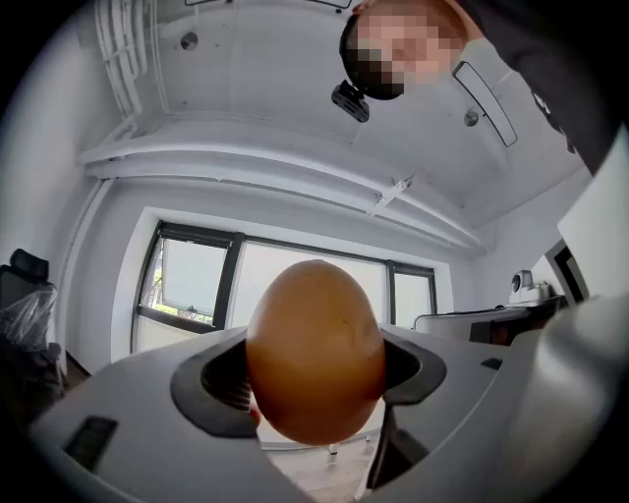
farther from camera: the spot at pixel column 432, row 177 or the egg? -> the spot at pixel column 432, row 177
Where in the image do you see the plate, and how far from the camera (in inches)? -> not found
